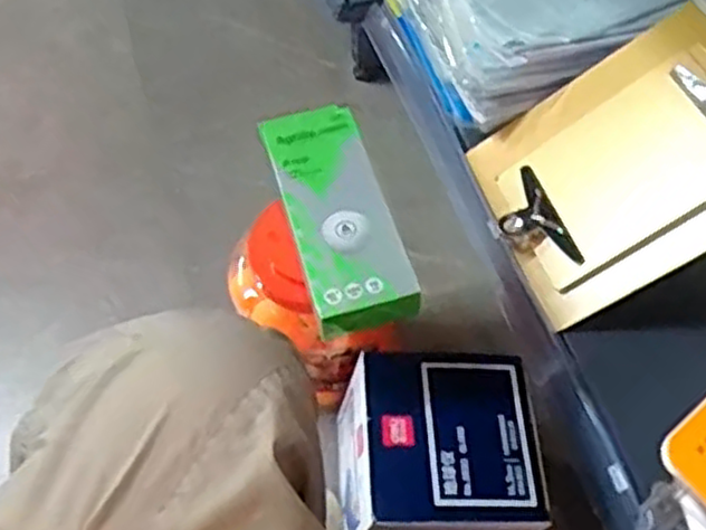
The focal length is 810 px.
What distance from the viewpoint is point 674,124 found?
2.466 feet

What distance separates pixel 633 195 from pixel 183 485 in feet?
1.793

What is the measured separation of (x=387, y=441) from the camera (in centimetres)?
66.8

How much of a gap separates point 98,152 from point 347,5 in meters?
0.416

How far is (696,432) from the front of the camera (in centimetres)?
28.6

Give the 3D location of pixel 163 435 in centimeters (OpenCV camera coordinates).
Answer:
(-8.3, 7.5, 35.8)

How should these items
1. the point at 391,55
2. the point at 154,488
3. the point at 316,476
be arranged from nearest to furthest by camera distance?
the point at 154,488, the point at 316,476, the point at 391,55

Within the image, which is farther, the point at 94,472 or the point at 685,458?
the point at 94,472

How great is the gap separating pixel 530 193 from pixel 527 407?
228mm

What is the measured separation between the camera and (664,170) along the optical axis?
29.32 inches

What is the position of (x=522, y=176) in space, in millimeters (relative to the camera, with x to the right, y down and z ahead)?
(173, -91, 822)

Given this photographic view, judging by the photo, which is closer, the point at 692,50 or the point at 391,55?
the point at 692,50

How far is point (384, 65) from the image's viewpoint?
1045 millimetres

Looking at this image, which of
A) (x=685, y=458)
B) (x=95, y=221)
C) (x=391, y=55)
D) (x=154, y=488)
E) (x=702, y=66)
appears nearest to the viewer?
(x=685, y=458)

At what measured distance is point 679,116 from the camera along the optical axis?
0.750 m

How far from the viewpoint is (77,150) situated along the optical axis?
1.126 m

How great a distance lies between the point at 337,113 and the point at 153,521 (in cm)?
43.3

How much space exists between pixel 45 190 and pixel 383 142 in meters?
0.506

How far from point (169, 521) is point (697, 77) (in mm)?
626

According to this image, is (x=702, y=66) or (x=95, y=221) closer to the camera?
(x=702, y=66)

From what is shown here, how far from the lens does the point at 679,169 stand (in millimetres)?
735

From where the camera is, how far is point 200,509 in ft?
1.163

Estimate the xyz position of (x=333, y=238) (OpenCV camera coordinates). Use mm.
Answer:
(-16, -22, 661)
